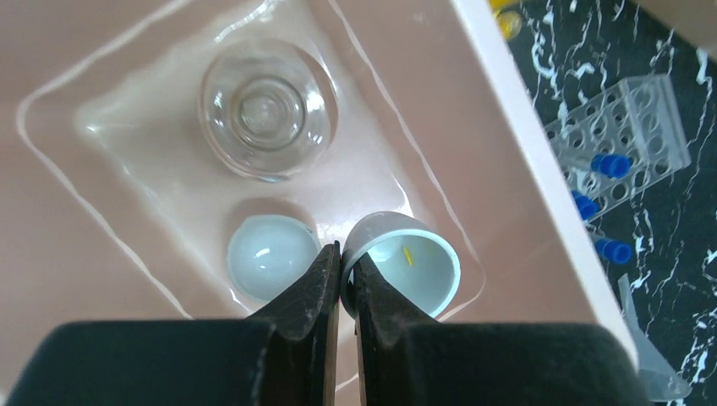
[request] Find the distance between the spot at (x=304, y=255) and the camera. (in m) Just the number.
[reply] 0.264
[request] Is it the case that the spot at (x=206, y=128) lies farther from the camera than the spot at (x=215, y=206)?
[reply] no
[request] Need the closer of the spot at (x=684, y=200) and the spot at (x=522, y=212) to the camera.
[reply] spot at (x=522, y=212)
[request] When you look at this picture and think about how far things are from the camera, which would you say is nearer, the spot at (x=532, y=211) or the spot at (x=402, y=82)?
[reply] spot at (x=532, y=211)
